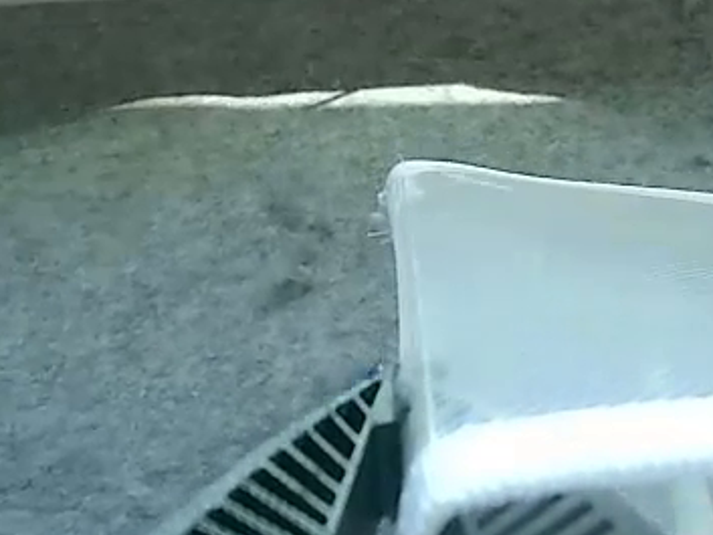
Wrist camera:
Is pixel (83, 172) more than 810mm from where the picture was taken? Return JSON. -> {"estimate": false}
Say whether pixel (433, 118) is located less than 200mm from the camera that shot this. Return JSON. -> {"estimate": false}
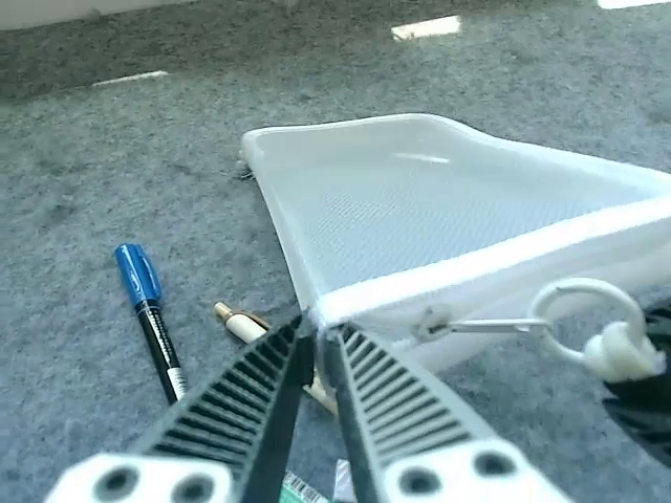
Is the marker at (142, 277) more than 500mm from where the picture was taken? Return JSON. -> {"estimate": false}
Say whether pixel (30, 137) is located less than 540mm from the camera that shot this. Return JSON. -> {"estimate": true}
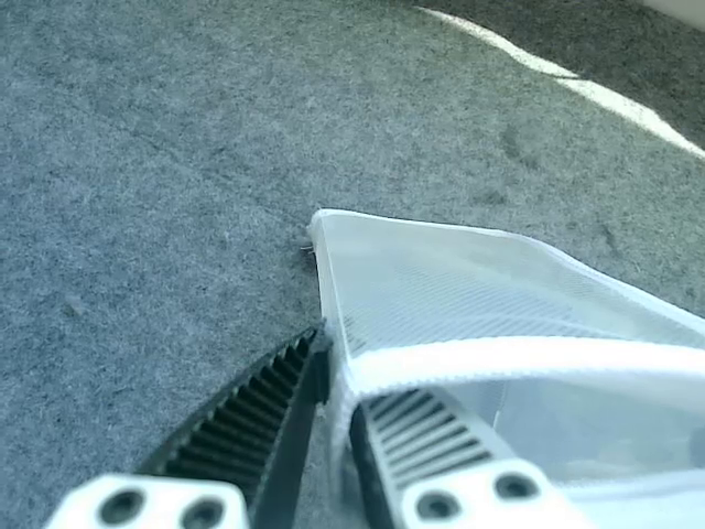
Is pixel (643, 163) more than 570mm from where the picture was taken? Return JSON. -> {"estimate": false}
Say whether pixel (262, 118) is located less than 200mm from the camera that shot this. Return JSON. -> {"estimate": false}
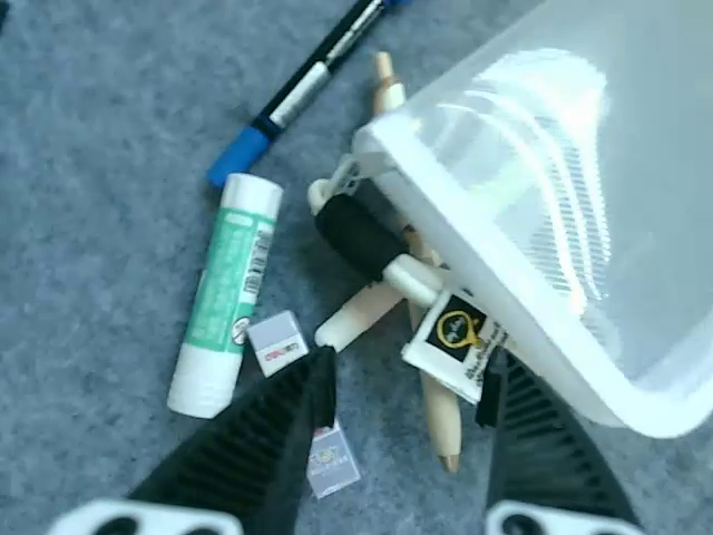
Is pixel (224, 279) more than 100mm from where the picture was taken? Return JSON. -> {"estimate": true}
Say whether the pouch at (455, 336) is located less than 300mm from the camera that shot this. Return JSON. -> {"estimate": true}
